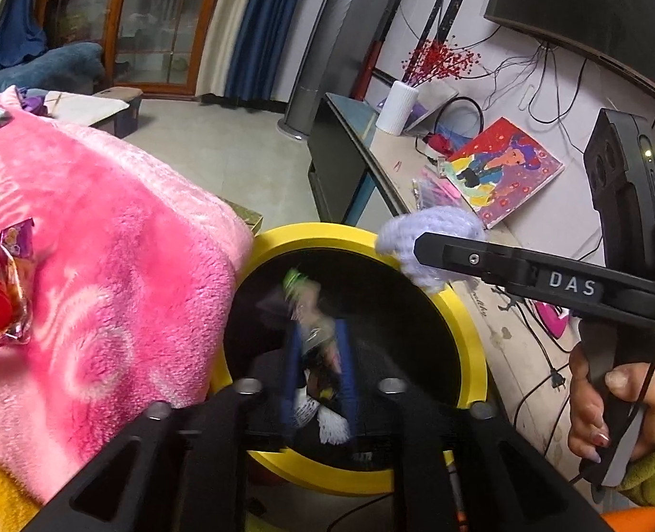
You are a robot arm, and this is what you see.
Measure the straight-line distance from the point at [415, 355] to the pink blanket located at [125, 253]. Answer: roughly 0.318 m
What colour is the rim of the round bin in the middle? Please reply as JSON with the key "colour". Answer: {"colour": "yellow"}
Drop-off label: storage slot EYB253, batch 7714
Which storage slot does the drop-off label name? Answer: Slot EYB253
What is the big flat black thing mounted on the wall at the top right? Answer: It looks like a flat-screen television.
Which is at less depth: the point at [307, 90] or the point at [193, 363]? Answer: the point at [193, 363]
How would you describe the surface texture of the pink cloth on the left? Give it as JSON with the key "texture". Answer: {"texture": "fluffy"}
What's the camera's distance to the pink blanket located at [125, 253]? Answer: roughly 0.146 m
